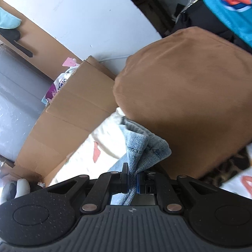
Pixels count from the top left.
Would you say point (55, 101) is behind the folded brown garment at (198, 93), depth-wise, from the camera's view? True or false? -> true
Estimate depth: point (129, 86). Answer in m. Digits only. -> 0.257
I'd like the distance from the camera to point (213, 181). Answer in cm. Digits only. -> 18.1
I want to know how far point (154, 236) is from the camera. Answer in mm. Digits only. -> 39
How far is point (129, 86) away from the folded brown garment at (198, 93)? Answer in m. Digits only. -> 0.123
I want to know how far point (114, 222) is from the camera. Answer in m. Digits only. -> 0.048
